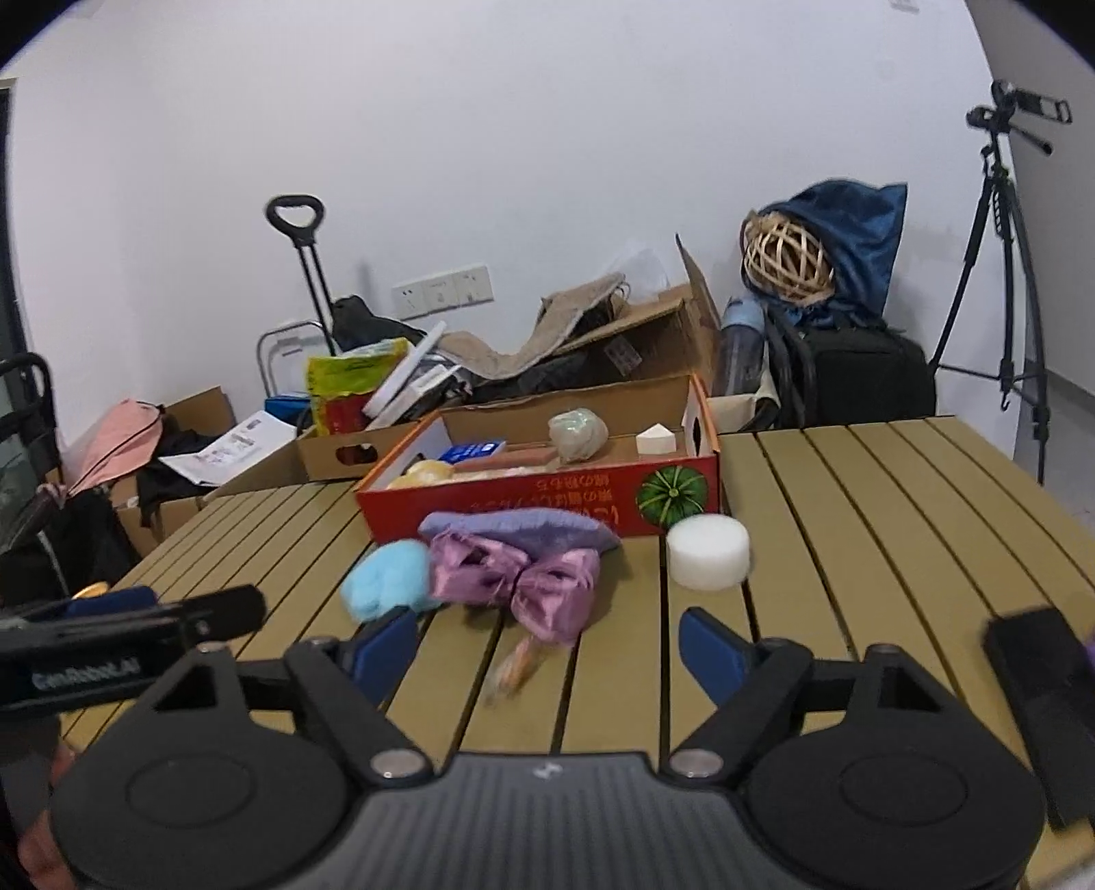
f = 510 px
If sunlight bounced off a mirror at the satin bow at pixel x=514, y=579 and landed on the foam cylinder at pixel x=709, y=552, which way in the frame would the reflected light travel, right or left?
Right
Should I tell a person facing the camera to turn to their left from the satin bow at pixel x=514, y=579 to find the foam cylinder at pixel x=709, y=552?
Yes
